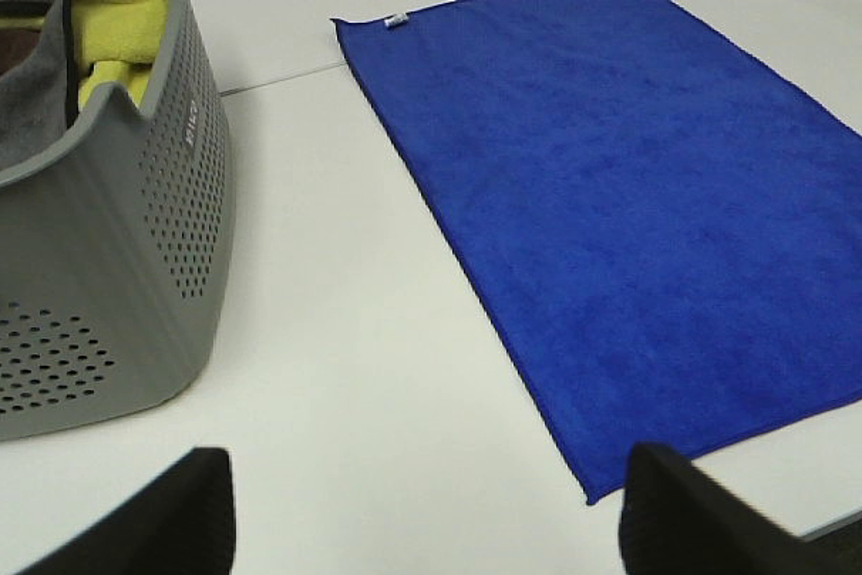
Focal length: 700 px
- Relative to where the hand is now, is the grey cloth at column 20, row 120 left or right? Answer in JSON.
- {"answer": "left"}
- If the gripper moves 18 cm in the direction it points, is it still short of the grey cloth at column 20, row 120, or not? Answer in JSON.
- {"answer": true}
